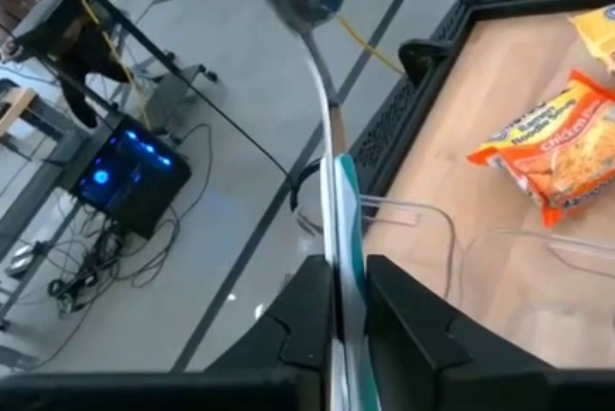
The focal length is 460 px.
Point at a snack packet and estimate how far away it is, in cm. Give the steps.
Pixel: (567, 146)
Opposite edges: (547, 102), (611, 182)
Span in the image = sqrt((611 - 547)**2 + (182 - 102)**2) = 102 px
Physical span ~ 9.4 cm
Depth = focal length * physical span / span in the image = 460 * 9.4 / 102 = 42.4 cm
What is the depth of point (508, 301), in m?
0.397
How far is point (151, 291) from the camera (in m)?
2.203
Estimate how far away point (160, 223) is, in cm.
249.7
